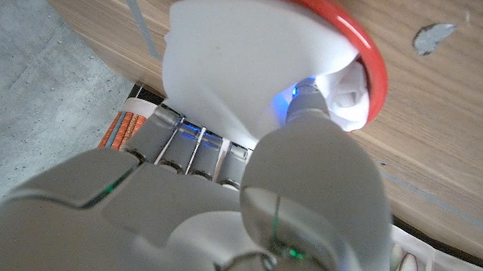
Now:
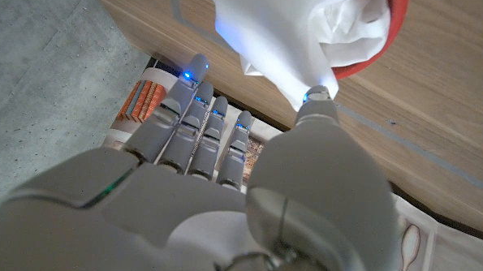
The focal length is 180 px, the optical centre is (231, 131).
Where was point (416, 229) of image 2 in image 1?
[413, 258]
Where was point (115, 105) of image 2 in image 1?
[98, 132]
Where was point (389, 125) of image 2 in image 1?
[379, 165]
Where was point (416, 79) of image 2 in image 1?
[403, 131]
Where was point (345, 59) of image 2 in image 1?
hidden
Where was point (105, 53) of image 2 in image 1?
[84, 83]
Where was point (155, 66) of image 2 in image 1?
[138, 94]
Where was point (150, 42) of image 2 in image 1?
[132, 72]
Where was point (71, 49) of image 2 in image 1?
[45, 84]
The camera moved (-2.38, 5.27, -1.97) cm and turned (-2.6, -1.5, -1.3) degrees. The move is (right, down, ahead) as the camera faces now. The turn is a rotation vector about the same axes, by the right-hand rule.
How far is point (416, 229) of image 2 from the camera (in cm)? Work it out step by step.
Match in image 1: (413, 258)
Lens distortion: small, but non-square pixels can throw off triangulation
Estimated depth: about 52.4 cm
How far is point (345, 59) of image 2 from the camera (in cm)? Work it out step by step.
Match in image 1: hidden, so can't triangulate
Estimated depth: about 17.1 cm
